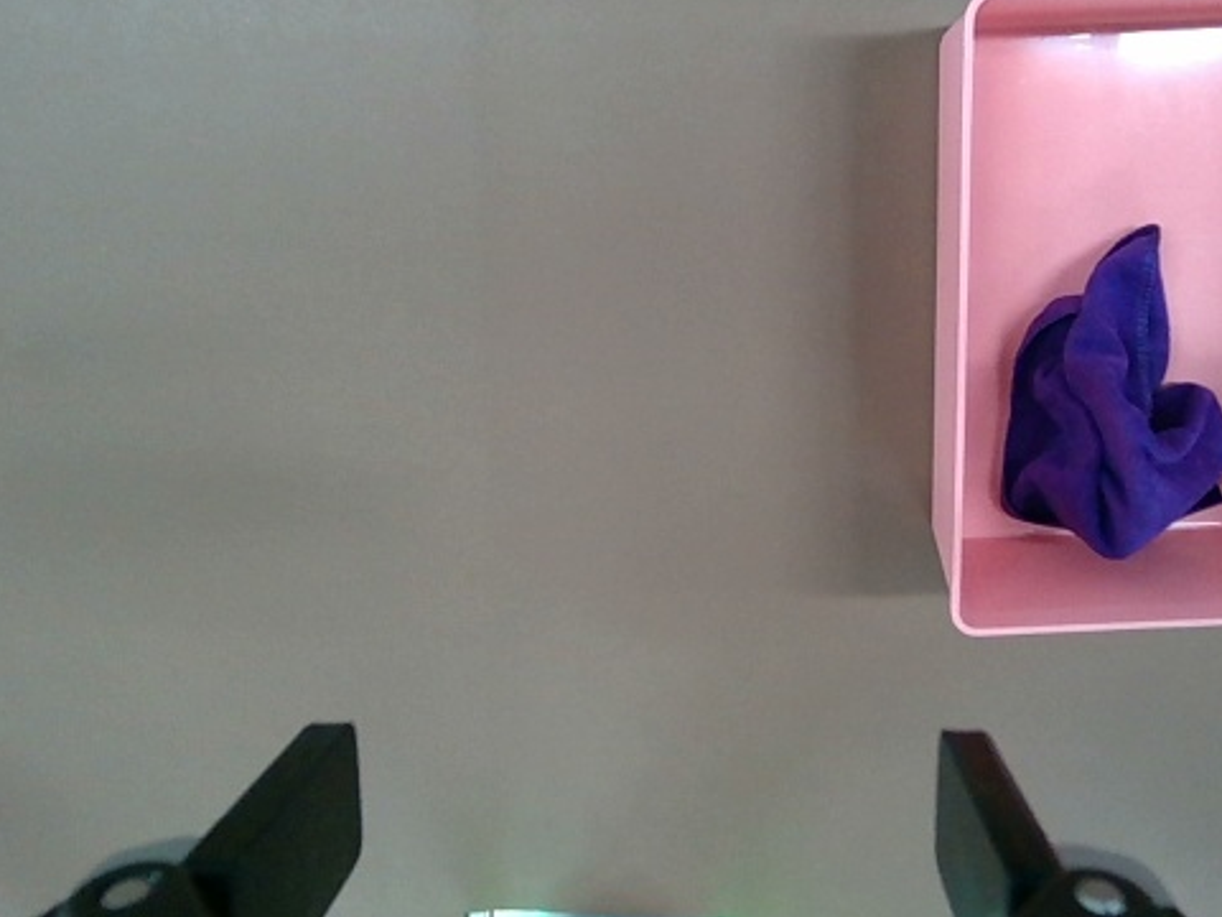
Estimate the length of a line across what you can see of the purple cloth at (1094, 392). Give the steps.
Actual size ≈ 13.3 cm
Endpoints: (1047, 307), (1169, 525)
Apparent size = √((1169 − 1047)² + (525 − 307)²) = 250 px
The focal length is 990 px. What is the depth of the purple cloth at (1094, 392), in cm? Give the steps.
Depth = focal length × actual size ÷ apparent size = 990 × 13.3 ÷ 250 = 52.7 cm
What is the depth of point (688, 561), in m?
0.614
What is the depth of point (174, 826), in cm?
67.1
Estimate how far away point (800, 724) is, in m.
0.646
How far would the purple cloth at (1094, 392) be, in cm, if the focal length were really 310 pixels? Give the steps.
Depth = focal length × actual size ÷ apparent size = 310 × 13.3 ÷ 250 = 16.5 cm
